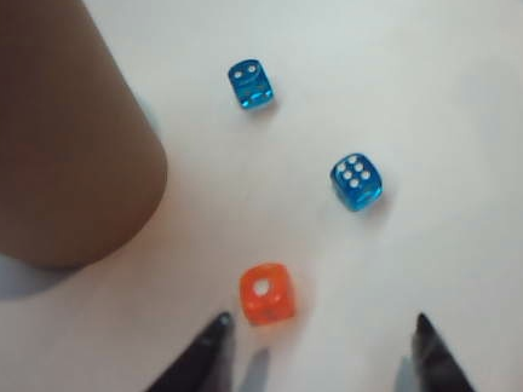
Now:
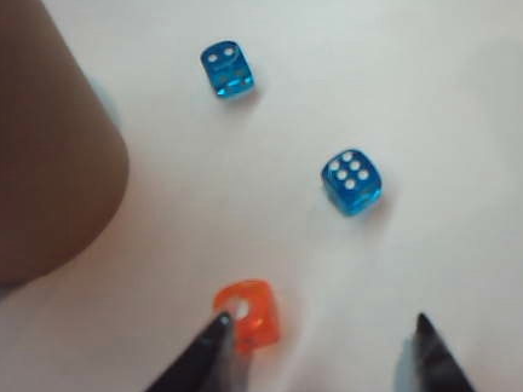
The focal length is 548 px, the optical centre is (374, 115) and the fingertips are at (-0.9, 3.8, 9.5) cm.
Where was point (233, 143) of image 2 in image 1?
[255, 148]
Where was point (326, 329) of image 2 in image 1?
[333, 310]
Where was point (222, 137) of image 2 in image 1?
[246, 143]
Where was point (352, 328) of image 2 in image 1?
[356, 307]
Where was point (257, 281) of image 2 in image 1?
[275, 264]
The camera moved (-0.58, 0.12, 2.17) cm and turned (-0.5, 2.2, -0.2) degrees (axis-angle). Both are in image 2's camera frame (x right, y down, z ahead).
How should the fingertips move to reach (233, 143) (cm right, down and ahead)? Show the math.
Same point in image 1: (255, 148)
Lens distortion: small
With the camera's turn undone = (255, 148) rotated by (0.5, -2.2, 0.2) degrees = (233, 143)
Parallax in x = 233 - 233 = 0 px, too small to triangulate
Estimated depth ≈ 15.4 cm
Right of the camera = (x - centre x) × depth / focal length = (233 - 374) × 15.4 / 548 = -4.0 cm
Down from the camera = (y - centre y) × depth / focal length = (143 - 115) × 15.4 / 548 = 0.8 cm
From the fingertips = (right, down, depth) - fingertips = (-4.0, 0.8, 15.4) - (-0.9, 3.8, 9.5) = (-3.1, -3.0, 5.9) cm
Between the fingers? no
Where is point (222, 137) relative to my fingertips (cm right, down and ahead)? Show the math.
Same point in image 1: (246, 143)
Lens distortion: small
With the camera's turn undone = (246, 143) rotated by (0.5, -2.2, 0.2) degrees = (224, 138)
Parallax in x = 224 - 222 = 2 px, too small to triangulate
Estimated depth ≈ 15.6 cm
Right of the camera = (x - centre x) × depth / focal length = (222 - 374) × 15.6 / 548 = -4.3 cm
Down from the camera = (y - centre y) × depth / focal length = (137 - 115) × 15.6 / 548 = 0.6 cm
From the fingertips = (right, down, depth) - fingertips = (-4.3, 0.6, 15.6) - (-0.9, 3.8, 9.5) = (-3.4, -3.2, 6.1) cm
Between the fingers? no
